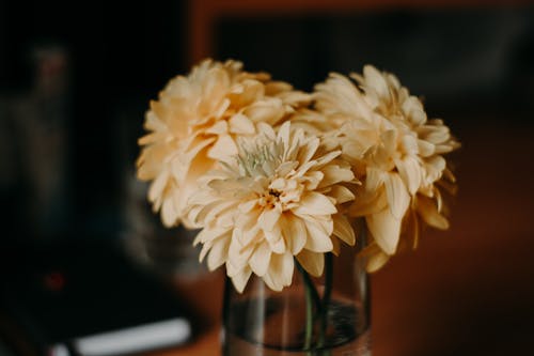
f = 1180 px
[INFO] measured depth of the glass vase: 75.7cm
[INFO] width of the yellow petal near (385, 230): 1.8cm
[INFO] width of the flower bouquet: 19.6cm
